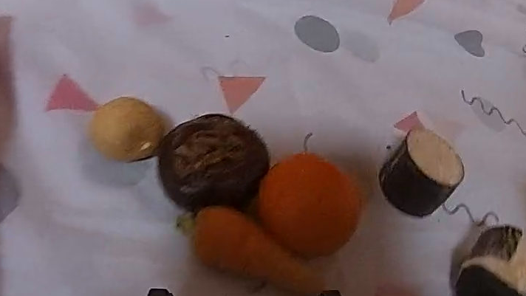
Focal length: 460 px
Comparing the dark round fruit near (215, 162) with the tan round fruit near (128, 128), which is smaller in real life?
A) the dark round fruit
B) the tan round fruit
B)
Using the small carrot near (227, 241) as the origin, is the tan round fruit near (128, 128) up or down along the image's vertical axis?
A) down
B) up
B)
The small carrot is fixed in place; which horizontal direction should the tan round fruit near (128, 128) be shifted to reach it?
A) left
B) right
B)
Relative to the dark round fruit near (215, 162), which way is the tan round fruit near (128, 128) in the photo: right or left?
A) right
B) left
B)
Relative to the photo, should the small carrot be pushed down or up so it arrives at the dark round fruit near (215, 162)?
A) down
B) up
B)
